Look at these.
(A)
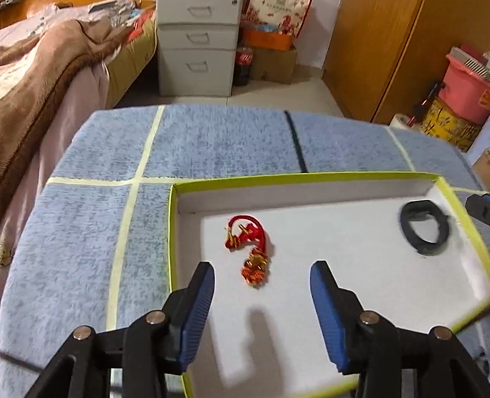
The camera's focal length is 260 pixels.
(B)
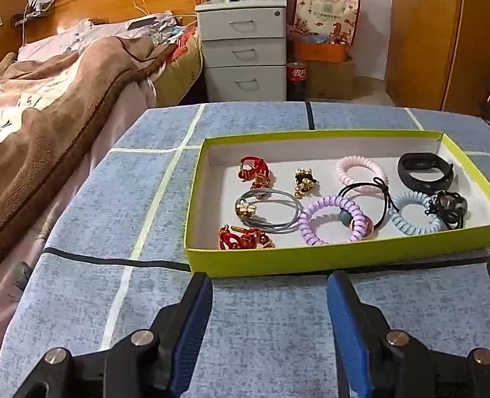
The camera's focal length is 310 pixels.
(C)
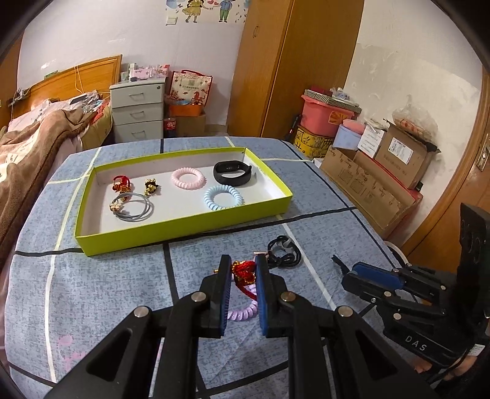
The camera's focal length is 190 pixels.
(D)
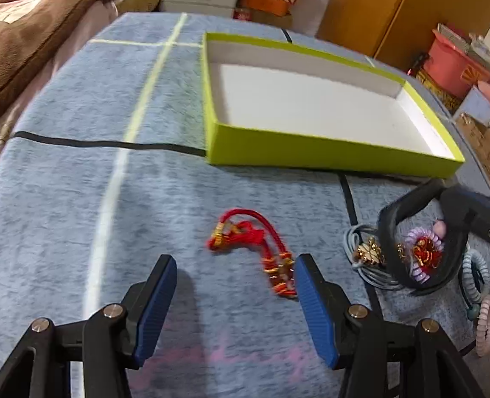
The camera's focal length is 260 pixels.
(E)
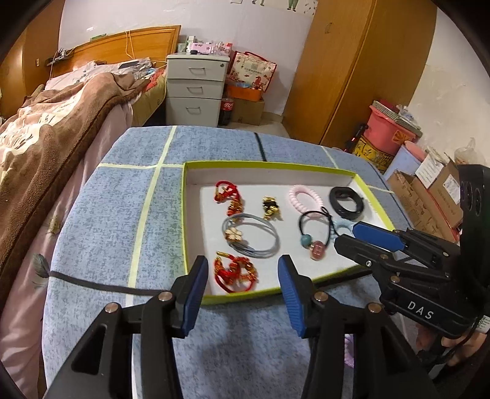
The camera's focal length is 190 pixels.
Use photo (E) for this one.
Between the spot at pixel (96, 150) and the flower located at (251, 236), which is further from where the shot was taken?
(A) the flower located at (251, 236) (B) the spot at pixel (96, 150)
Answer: (B)
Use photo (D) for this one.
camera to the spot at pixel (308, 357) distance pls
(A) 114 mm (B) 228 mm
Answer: (A)
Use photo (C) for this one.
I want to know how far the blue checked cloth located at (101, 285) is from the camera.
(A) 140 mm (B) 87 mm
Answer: (A)
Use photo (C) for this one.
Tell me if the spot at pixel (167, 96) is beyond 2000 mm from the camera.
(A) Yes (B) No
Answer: (B)
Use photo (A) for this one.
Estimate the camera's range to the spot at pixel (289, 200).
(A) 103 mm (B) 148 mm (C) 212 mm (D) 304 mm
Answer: (C)
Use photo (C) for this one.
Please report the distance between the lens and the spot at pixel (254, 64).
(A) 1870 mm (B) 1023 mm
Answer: (B)
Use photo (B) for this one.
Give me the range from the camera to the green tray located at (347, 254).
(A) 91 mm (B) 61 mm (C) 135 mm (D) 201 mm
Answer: (D)
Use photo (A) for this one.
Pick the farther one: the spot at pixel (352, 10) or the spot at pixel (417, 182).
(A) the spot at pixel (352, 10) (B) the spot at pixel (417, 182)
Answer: (A)
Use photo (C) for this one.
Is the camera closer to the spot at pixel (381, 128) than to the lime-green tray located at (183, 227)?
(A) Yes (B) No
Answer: (B)
